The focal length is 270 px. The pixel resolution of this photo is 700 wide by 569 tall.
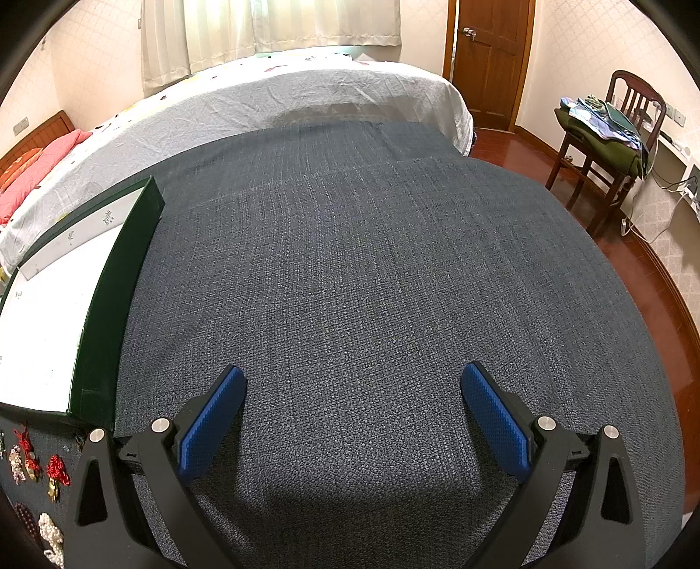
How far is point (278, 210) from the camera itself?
189mm

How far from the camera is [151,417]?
9.6cm

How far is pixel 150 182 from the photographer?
6.69 inches

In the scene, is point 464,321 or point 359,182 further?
point 359,182

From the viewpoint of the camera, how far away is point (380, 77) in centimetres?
31.4

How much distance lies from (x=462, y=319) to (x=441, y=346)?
0.02 metres

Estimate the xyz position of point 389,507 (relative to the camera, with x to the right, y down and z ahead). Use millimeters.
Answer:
(14, 83, 79)

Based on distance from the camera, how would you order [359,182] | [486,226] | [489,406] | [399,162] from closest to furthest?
[489,406], [486,226], [359,182], [399,162]

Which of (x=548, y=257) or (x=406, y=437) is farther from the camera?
(x=548, y=257)

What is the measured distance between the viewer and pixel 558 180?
139.1 centimetres

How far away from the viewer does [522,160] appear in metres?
1.45

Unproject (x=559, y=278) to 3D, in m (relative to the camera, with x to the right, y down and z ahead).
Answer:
(0.141, -0.010, 0.144)

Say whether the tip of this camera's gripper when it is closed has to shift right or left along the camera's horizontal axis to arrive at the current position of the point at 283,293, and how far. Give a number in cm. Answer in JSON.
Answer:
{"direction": "left", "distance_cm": 3.9}

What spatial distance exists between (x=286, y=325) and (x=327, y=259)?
1.88 inches

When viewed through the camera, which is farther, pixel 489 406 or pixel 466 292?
pixel 466 292

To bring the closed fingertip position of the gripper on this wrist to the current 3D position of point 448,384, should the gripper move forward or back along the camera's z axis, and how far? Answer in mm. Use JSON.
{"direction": "back", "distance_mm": 19}

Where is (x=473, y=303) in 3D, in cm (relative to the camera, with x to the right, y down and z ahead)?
(6.4, 0.5, 13.5)

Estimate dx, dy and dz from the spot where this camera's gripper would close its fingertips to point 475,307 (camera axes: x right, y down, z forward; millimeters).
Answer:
(64, -29, 4)

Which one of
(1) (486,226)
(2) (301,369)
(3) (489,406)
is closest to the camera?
(3) (489,406)

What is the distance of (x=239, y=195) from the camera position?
0.21 meters

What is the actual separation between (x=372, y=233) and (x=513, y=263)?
0.10m

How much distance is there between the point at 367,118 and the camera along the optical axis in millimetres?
357

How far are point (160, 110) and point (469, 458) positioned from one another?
54.5 centimetres

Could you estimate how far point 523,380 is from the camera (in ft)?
0.35

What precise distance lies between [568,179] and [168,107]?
2337mm

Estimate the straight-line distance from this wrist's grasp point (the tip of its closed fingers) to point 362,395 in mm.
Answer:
22

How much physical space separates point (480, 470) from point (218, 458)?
0.366ft
